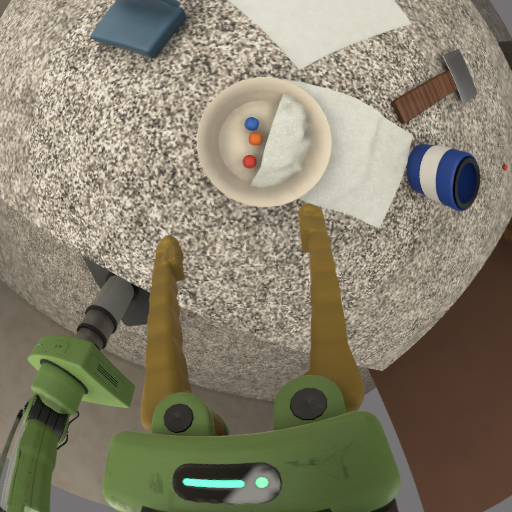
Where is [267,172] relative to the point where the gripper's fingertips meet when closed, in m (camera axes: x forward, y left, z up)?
(0.161, -0.032, 0.115)

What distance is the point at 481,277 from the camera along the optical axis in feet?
3.584

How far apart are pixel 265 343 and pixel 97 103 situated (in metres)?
1.724

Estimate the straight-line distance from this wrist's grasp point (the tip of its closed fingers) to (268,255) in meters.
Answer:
0.265

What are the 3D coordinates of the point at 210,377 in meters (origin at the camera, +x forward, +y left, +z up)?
(1.851, 0.438, -1.170)

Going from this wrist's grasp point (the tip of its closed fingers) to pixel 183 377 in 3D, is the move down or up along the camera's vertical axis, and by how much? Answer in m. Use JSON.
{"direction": "down", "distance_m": 0.062}

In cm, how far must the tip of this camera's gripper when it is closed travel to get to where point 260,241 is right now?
24.6

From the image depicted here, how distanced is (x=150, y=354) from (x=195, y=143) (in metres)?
0.339

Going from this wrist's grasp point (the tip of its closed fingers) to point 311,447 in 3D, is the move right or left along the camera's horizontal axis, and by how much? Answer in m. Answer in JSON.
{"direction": "right", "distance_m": 0.023}

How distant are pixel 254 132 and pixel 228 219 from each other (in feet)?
0.526

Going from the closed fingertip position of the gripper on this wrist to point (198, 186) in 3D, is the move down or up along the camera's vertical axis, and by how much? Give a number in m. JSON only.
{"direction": "up", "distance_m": 0.101}

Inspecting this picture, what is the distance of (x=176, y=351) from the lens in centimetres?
7.4

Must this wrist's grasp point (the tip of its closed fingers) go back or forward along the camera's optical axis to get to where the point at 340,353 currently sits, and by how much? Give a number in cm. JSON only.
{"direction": "back", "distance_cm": 11.5}

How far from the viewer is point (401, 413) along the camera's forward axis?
118.2 cm

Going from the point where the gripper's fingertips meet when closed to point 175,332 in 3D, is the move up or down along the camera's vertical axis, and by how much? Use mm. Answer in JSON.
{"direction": "down", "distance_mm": 52}

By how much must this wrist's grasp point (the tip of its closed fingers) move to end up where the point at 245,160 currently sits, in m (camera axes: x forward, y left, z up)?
(0.147, 0.003, 0.130)

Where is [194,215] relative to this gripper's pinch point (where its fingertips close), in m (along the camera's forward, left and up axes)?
(0.208, 0.097, 0.054)

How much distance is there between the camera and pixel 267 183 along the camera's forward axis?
1.156 ft

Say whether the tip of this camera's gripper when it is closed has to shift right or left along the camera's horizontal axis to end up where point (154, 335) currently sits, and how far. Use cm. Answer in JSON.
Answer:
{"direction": "left", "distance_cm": 2.8}

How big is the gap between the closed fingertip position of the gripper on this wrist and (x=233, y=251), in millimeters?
253
